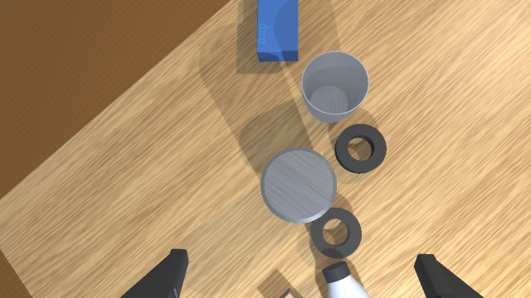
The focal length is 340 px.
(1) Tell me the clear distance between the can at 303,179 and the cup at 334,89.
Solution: About 1.8 inches.
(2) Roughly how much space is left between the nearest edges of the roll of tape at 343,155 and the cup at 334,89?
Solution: About 0.5 inches.
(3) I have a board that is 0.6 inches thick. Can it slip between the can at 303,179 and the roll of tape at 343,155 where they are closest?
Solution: Yes.
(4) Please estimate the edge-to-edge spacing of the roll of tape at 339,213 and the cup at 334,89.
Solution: About 4.0 inches.
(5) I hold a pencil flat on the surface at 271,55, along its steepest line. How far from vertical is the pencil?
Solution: About 1°.
